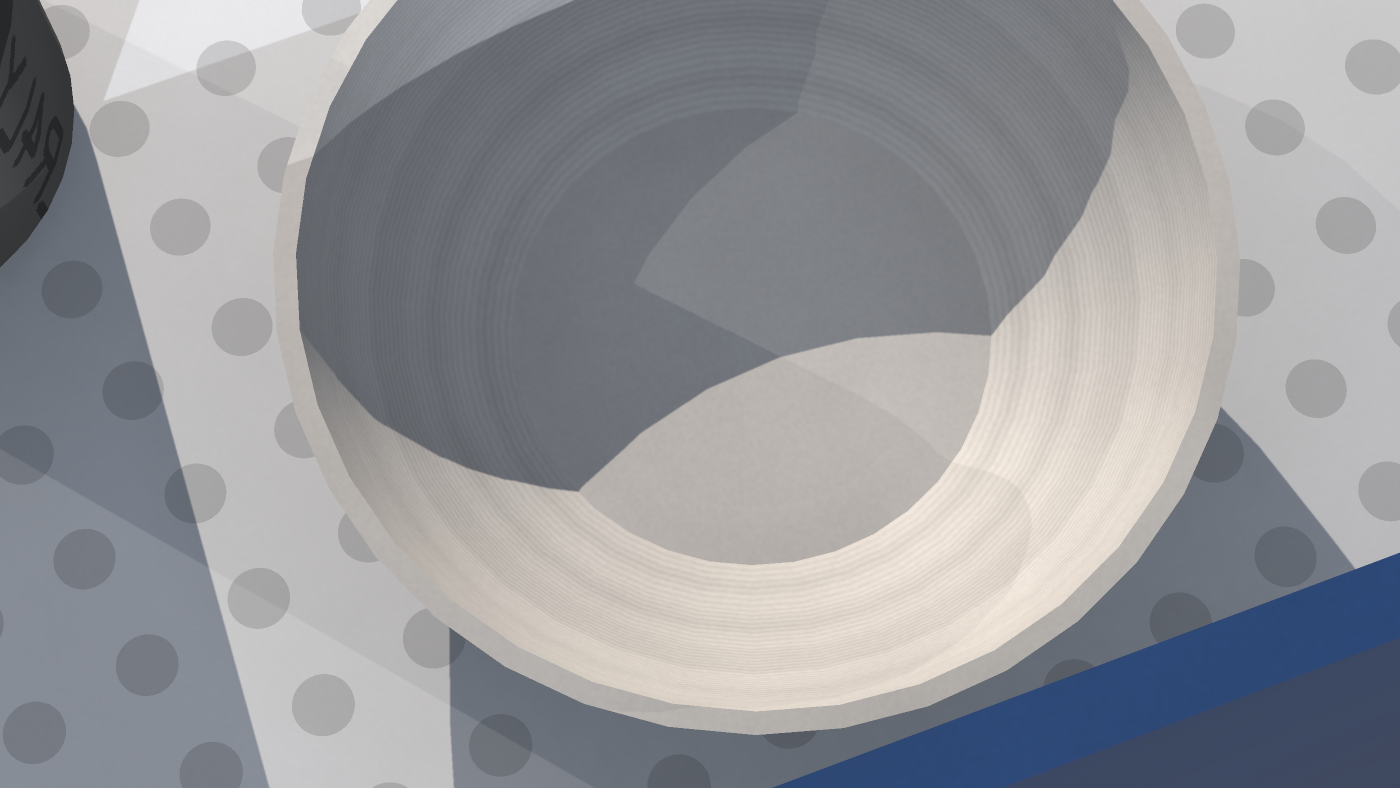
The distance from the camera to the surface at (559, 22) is 45.9 cm.
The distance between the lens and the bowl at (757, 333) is 46.0 cm.
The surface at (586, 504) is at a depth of 45.3 cm.
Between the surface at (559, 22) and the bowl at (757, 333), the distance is 5.2 cm.
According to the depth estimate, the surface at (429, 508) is 43.5 cm from the camera.
